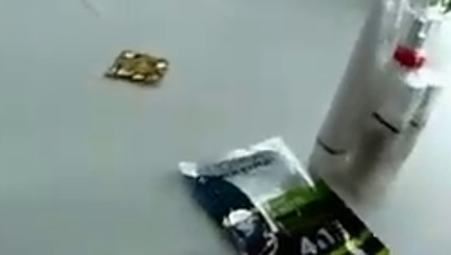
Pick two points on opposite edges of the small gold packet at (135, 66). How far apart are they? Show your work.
Actual span ≈ 6.6 cm
Edge pixels: (112, 61), (164, 74)
Apparent span = √((164 − 112)² + (74 − 61)²) = 54 px
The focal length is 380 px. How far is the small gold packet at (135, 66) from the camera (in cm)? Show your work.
Distance = focal length × actual span / apparent span = 380 × 6.6 / 54 = 46.4 cm
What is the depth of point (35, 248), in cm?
24.1
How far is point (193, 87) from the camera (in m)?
0.432
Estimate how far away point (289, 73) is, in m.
0.497
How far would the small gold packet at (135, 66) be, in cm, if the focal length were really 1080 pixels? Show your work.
Distance = focal length × actual span / apparent span = 1080 × 6.6 / 54 = 132.0 cm
